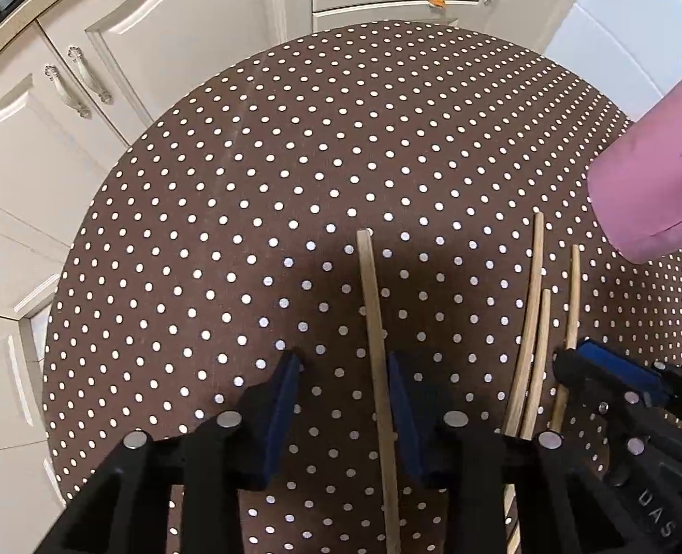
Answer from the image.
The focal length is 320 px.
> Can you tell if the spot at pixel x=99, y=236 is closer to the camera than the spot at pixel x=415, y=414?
nope
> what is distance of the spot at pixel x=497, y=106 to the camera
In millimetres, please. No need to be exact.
160 millimeters
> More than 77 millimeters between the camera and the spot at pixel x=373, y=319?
yep
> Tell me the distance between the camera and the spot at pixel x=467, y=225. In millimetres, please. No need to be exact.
140 millimeters
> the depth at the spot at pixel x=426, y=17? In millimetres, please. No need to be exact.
495 millimeters
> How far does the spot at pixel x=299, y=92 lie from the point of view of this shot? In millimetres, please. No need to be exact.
155 millimeters
